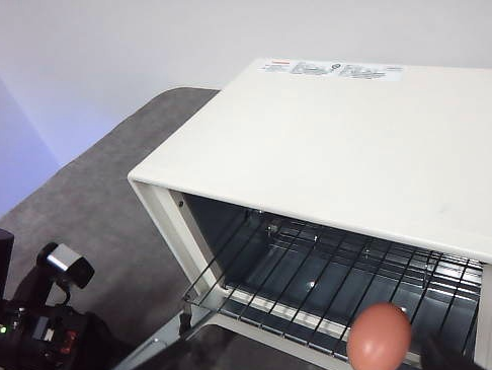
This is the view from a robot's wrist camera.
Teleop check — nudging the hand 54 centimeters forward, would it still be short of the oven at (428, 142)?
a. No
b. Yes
a

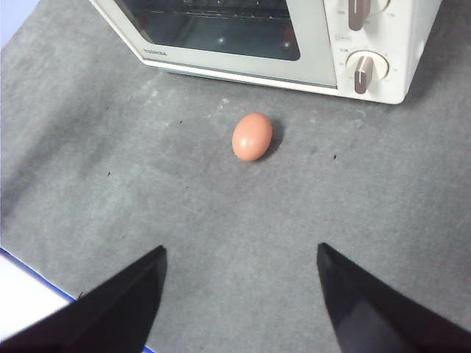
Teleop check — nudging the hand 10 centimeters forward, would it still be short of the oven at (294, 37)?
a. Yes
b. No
a

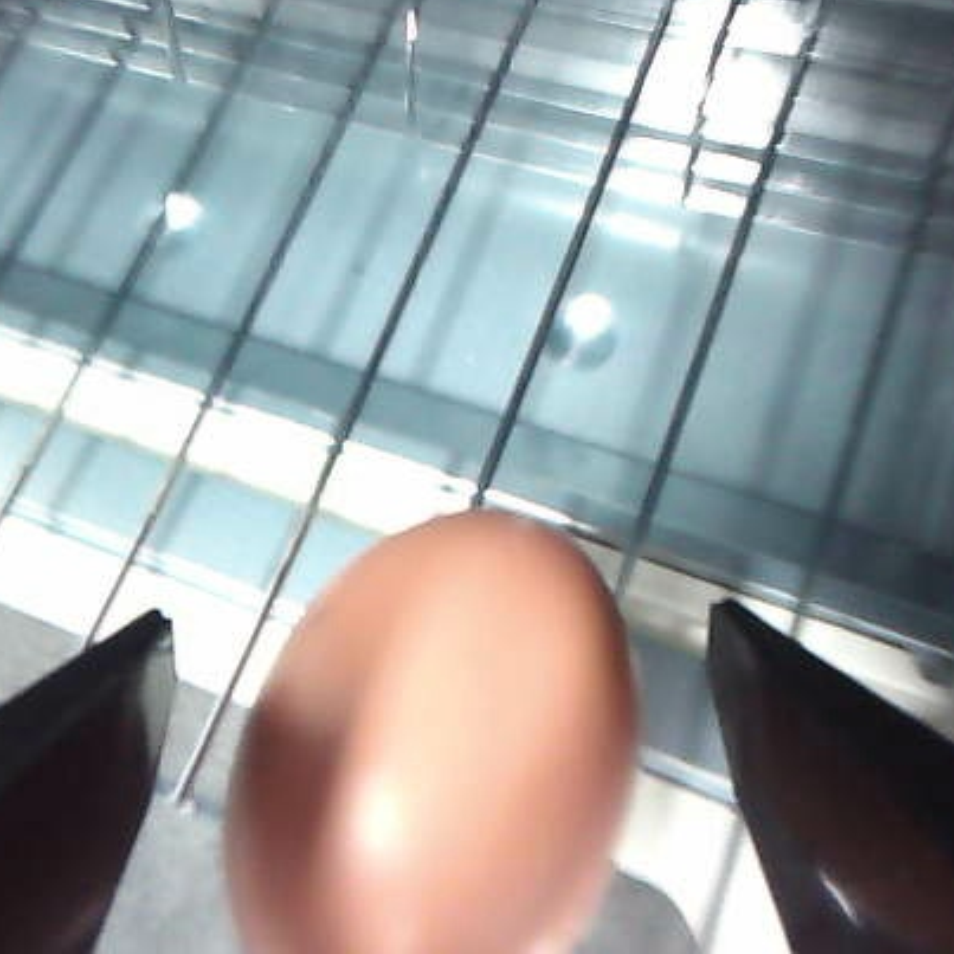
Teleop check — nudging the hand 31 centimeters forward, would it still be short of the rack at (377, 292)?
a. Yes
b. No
b

